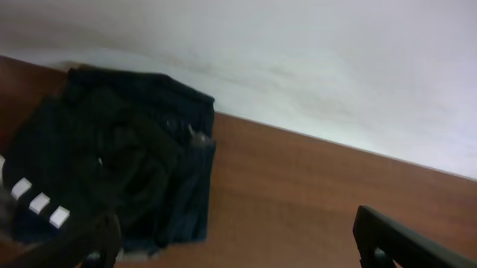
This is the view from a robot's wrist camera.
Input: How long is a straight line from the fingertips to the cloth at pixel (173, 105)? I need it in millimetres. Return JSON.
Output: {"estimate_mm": 346}
